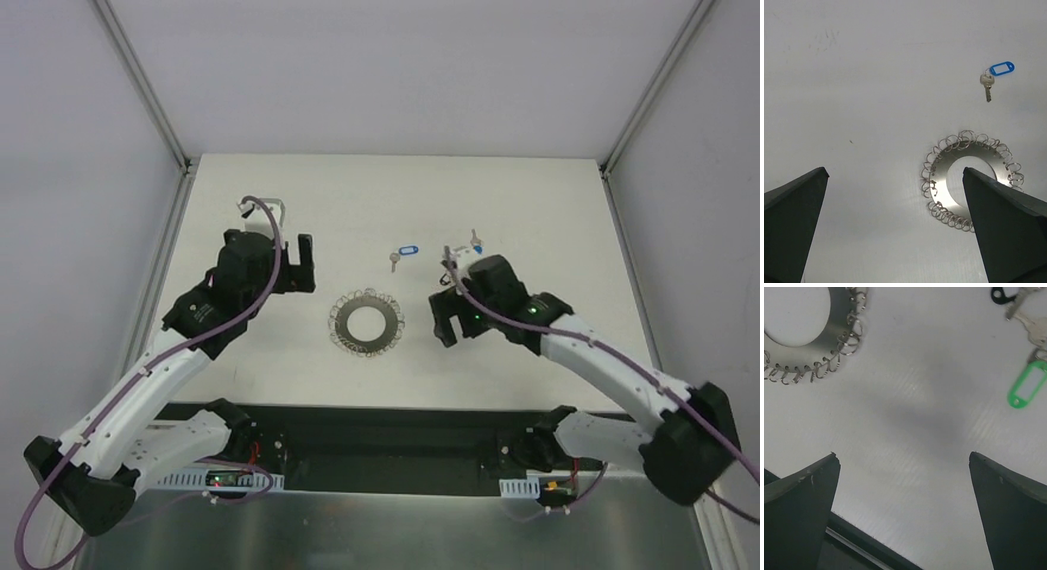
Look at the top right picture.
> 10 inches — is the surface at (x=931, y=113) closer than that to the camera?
No
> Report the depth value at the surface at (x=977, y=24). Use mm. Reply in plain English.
The surface at (x=977, y=24) is at a depth of 449 millimetres.
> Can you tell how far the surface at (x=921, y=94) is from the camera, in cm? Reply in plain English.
The surface at (x=921, y=94) appears at a camera distance of 40.9 centimetres.
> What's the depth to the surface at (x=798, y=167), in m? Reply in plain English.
The camera sees the surface at (x=798, y=167) at a depth of 0.363 metres.
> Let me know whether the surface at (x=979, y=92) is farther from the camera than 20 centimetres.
Yes
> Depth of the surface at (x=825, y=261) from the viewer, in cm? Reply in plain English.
The camera sees the surface at (x=825, y=261) at a depth of 33.9 centimetres.
